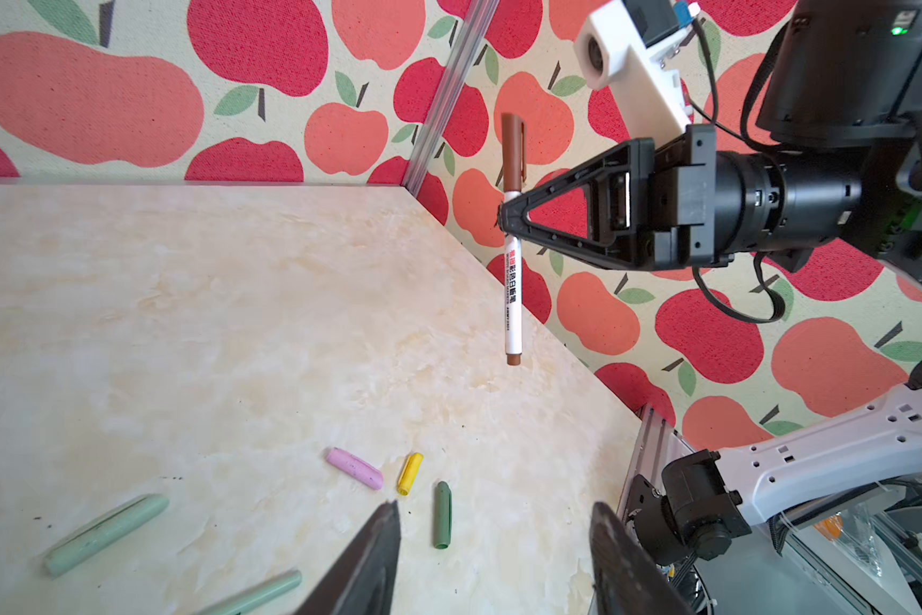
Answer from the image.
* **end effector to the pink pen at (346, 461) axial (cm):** 19
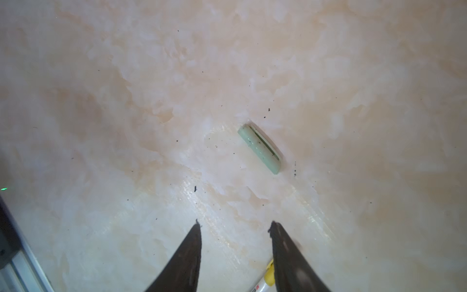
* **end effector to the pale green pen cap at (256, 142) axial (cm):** 9
